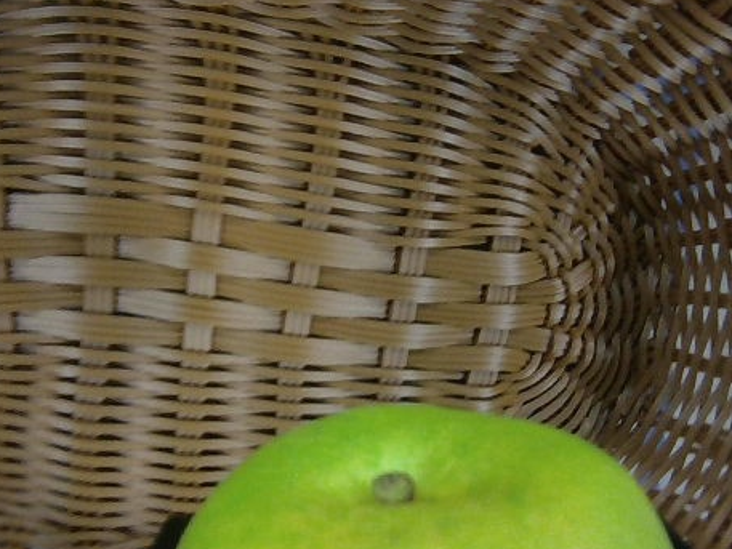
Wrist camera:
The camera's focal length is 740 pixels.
How distant is the green apple from the gripper fingertips, in cm? A rough figure will do. Spell it out.
three centimetres

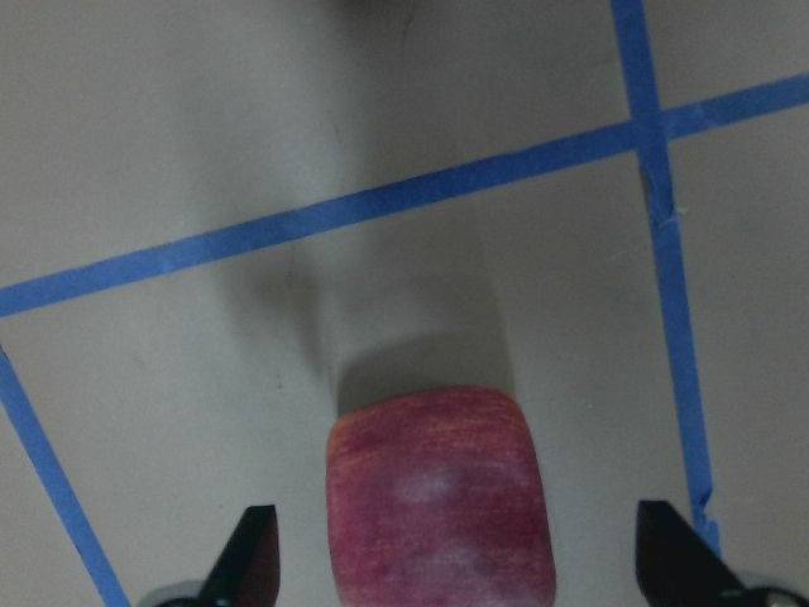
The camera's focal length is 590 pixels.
How distant is the red apple from the gripper fingertips, in cm? A rough figure will do. Spell it out.
two centimetres

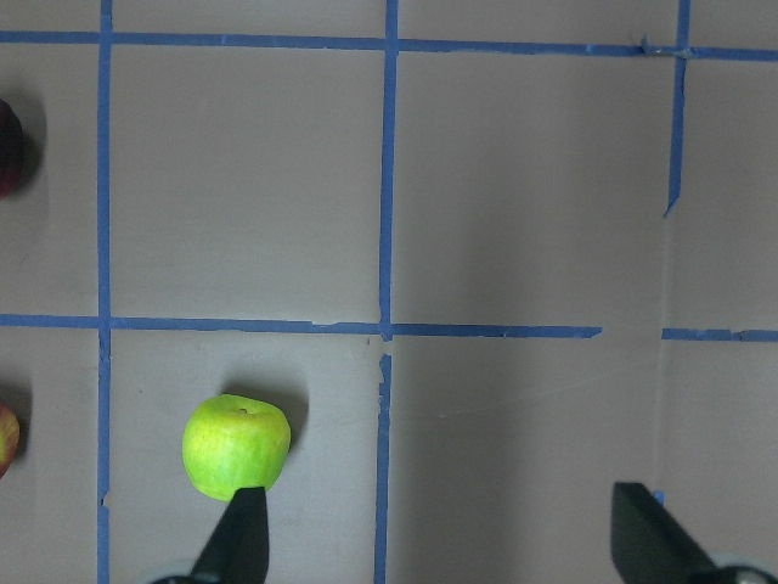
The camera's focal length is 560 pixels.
How distant is the green apple at (236, 437) from the gripper fingertips, in cm? A rough figure will do. Spell it out.
twenty-nine centimetres

